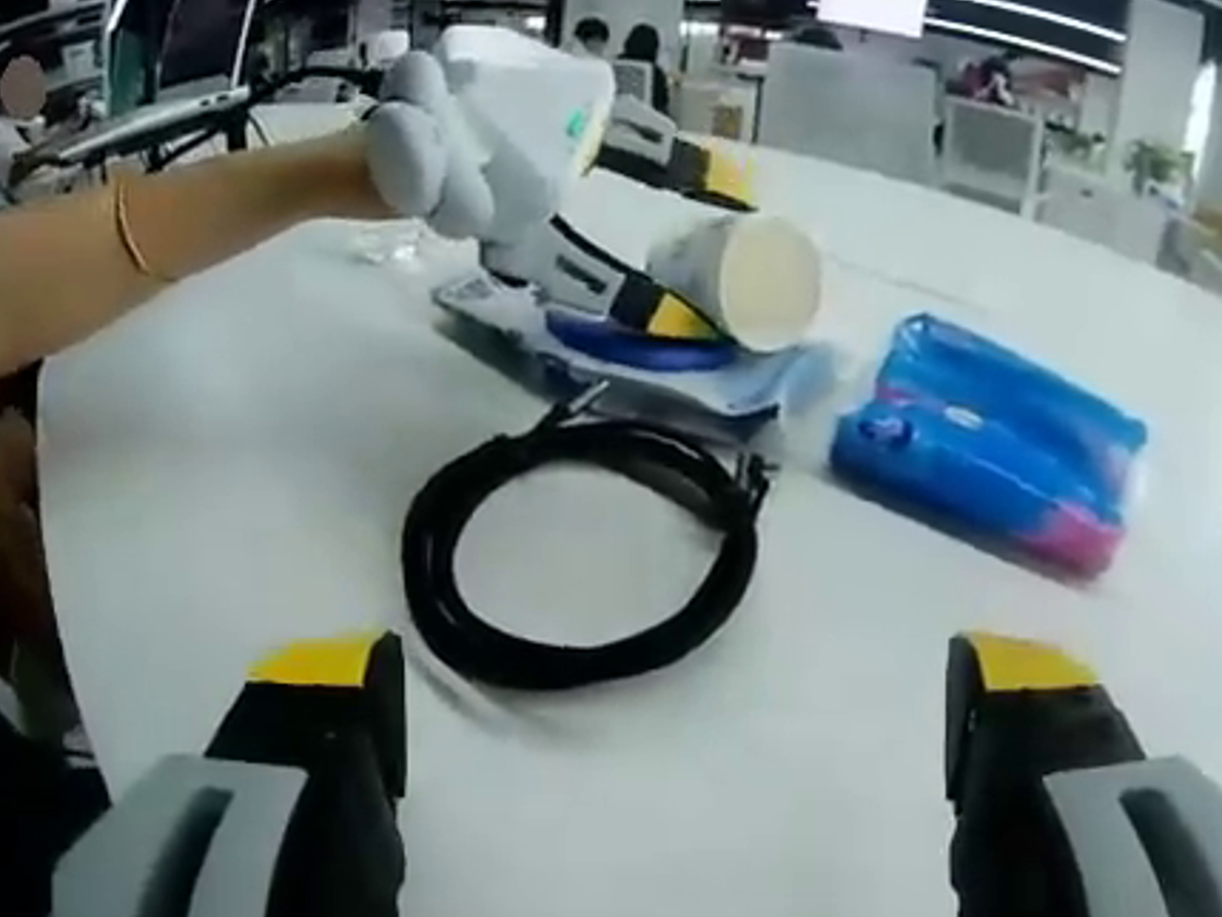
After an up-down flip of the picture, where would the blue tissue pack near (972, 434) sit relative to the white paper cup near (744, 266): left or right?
right

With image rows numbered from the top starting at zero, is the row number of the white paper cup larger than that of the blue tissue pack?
no

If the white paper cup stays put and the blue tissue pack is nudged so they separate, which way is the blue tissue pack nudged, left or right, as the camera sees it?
right

